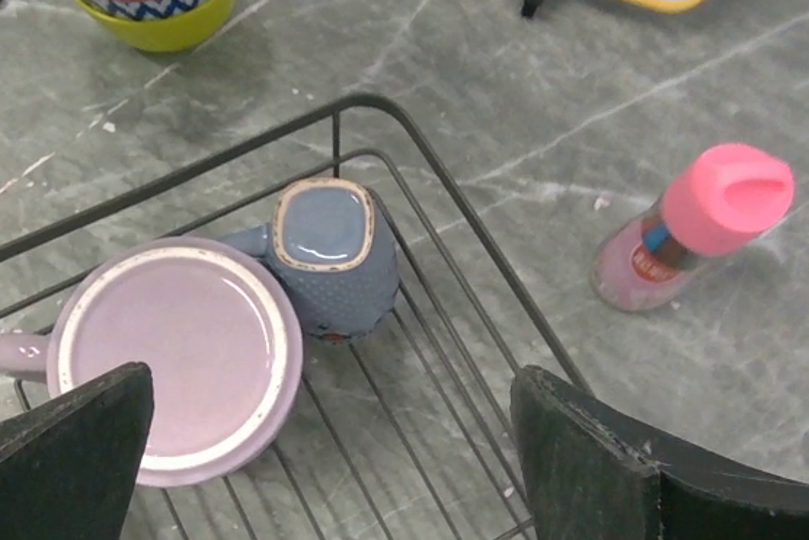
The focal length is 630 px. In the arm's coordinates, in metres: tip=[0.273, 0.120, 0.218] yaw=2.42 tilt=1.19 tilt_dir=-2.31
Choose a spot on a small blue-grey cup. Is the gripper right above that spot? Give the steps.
Small blue-grey cup: at (323, 245)
Going straight down, the gripper lands at: (335, 453)
Offset right in the picture ≈ -0.005 m
Offset up in the picture ≈ 0.074 m
Picture right, in the arm's axes = (cos(yaw), sin(yaw)) = (cos(2.42), sin(2.42)) = (-0.751, 0.661)
Picture up, in the arm's axes = (-sin(yaw), cos(yaw)) = (-0.661, -0.751)
Move = offset right × picture right + offset up × picture up = -0.005 × (-0.751, 0.661) + 0.074 × (-0.661, -0.751) = (-0.045, -0.059) m
New position = tip + move = (0.273, 0.120) + (-0.045, -0.059) = (0.228, 0.061) m
Length of the move = √((-0.045)² + (-0.059)²) = 0.074 m
Lined up (within 0.02 m)? 0.074 ≥ 0.02, so no
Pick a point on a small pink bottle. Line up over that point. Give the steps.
Small pink bottle: at (726, 201)
Going straight down, the gripper lands at: (335, 453)
Offset right in the picture ≈ 0.162 m
Offset up in the picture ≈ 0.090 m
Picture right, in the arm's axes = (cos(yaw), sin(yaw)) = (cos(2.42), sin(2.42)) = (-0.751, 0.661)
Picture up, in the arm's axes = (-sin(yaw), cos(yaw)) = (-0.661, -0.751)
Move = offset right × picture right + offset up × picture up = 0.162 × (-0.751, 0.661) + 0.090 × (-0.661, -0.751) = (-0.181, 0.039) m
New position = tip + move = (0.273, 0.120) + (-0.181, 0.039) = (0.092, 0.159) m
Length of the move = √((-0.181)² + 0.039²) = 0.185 m
Lined up before moving (within 0.02 m)? 0.185 ≥ 0.02, so no
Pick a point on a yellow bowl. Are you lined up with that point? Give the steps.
Yellow bowl: at (173, 34)
Going straight down, the gripper lands at: (335, 453)
Offset right in the picture ≈ -0.101 m
Offset up in the picture ≈ 0.245 m
Picture right, in the arm's axes = (cos(yaw), sin(yaw)) = (cos(2.42), sin(2.42)) = (-0.751, 0.661)
Picture up, in the arm's axes = (-sin(yaw), cos(yaw)) = (-0.661, -0.751)
Move = offset right × picture right + offset up × picture up = -0.101 × (-0.751, 0.661) + 0.245 × (-0.661, -0.751) = (-0.086, -0.251) m
New position = tip + move = (0.273, 0.120) + (-0.086, -0.251) = (0.187, -0.131) m
Length of the move = √((-0.086)² + (-0.251)²) = 0.265 m
Lined up (within 0.02 m)? 0.265 ≥ 0.02, so no
